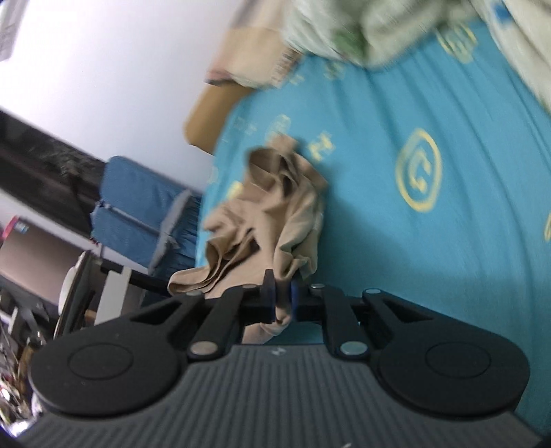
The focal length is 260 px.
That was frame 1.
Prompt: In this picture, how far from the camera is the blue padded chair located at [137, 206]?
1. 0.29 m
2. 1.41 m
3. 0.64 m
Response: 2. 1.41 m

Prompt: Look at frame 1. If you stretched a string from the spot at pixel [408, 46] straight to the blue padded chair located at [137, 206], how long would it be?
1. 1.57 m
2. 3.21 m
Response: 1. 1.57 m

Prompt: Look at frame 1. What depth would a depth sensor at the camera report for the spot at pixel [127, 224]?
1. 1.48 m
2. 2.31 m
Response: 1. 1.48 m

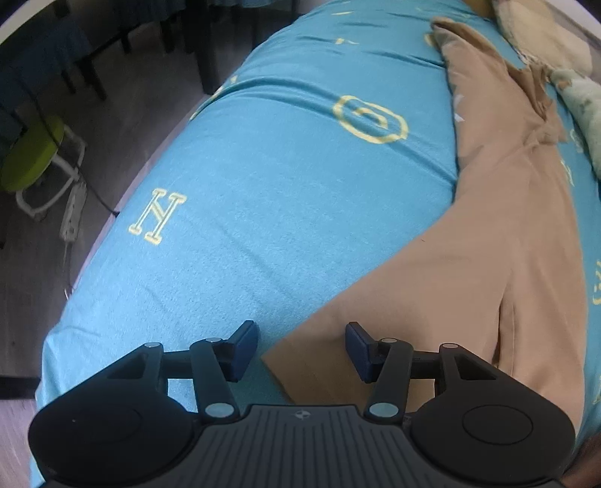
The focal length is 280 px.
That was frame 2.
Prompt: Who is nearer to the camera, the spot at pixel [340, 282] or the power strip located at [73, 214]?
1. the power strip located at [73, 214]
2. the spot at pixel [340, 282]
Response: 2. the spot at pixel [340, 282]

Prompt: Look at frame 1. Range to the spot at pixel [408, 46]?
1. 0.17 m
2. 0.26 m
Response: 2. 0.26 m

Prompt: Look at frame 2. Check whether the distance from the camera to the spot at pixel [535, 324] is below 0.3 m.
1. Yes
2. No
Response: 1. Yes

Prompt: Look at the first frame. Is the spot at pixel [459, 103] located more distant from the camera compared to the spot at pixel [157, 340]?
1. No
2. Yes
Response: 2. Yes

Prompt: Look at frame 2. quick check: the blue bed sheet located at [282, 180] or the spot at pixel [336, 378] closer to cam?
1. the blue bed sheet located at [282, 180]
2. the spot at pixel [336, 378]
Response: 2. the spot at pixel [336, 378]

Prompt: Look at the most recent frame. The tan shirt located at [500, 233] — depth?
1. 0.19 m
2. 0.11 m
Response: 1. 0.19 m

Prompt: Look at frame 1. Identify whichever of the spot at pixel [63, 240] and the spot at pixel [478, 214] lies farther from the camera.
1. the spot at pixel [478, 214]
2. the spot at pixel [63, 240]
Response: 2. the spot at pixel [63, 240]

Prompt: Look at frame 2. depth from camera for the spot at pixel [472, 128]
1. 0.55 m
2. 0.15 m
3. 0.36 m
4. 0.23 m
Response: 4. 0.23 m

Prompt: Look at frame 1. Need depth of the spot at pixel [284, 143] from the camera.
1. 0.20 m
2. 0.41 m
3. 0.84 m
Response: 2. 0.41 m

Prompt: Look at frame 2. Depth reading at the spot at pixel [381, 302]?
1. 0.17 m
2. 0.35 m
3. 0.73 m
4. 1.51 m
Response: 1. 0.17 m

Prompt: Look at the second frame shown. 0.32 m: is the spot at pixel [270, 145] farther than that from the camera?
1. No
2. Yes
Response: 1. No

